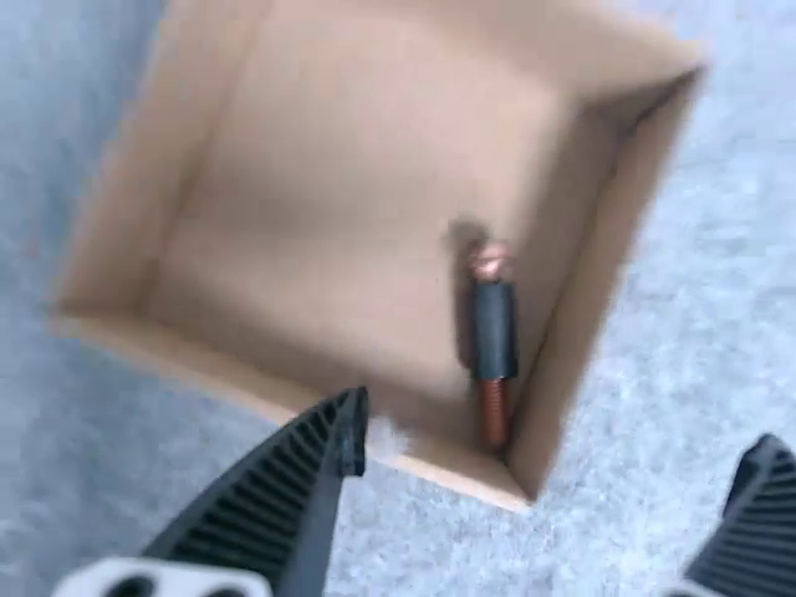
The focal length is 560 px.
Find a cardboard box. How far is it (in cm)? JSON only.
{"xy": [311, 154], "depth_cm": 22.3}
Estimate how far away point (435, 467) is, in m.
0.170
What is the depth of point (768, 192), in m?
0.232
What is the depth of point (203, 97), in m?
0.196
